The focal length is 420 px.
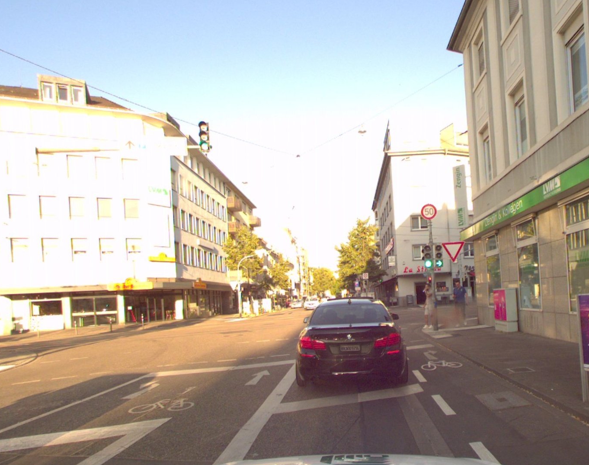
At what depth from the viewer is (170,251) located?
36.3 meters

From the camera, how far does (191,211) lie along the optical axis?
137 feet

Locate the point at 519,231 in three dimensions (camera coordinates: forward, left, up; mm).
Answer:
(11790, -6679, 63)

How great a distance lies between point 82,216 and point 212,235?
39.7ft

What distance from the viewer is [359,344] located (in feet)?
19.9

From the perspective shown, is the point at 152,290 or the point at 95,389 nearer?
the point at 95,389

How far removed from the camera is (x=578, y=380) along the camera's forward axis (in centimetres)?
518

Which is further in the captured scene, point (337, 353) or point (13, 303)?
point (13, 303)

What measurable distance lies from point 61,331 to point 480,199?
29.1 meters

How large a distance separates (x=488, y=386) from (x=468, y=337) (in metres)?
6.14

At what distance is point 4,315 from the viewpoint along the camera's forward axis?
31467mm

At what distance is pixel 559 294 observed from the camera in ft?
30.4

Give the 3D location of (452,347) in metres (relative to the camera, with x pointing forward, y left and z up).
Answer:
(9.68, -3.91, -2.78)

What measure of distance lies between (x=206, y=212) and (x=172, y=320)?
44.5ft

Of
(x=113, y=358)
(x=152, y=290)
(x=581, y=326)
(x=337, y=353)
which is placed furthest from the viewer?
(x=152, y=290)

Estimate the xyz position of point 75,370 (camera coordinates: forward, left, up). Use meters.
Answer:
(10.56, 5.23, -3.35)

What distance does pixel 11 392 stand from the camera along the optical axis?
8.39 metres

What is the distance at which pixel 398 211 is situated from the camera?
44.1 metres

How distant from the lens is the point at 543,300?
10018 mm

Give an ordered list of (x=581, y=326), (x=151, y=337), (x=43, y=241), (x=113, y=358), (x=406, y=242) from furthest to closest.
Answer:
(x=406, y=242) → (x=43, y=241) → (x=151, y=337) → (x=113, y=358) → (x=581, y=326)

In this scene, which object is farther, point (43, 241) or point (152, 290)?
point (152, 290)

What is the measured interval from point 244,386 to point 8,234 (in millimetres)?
31605

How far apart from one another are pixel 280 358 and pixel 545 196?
7.33 m
